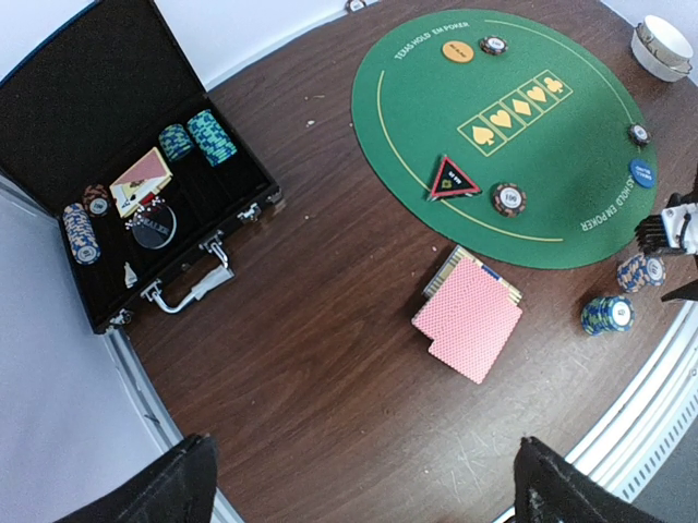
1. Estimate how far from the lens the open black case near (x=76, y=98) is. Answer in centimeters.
33.4 centimeters.
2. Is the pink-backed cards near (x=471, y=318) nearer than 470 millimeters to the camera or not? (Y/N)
Y.
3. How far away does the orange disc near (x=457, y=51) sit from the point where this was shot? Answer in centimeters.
48.7 centimeters.
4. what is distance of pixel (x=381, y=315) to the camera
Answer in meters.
0.393 meters.
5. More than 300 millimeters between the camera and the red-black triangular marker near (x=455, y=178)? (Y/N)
Y.
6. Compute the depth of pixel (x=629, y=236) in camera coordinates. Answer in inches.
15.7 inches.
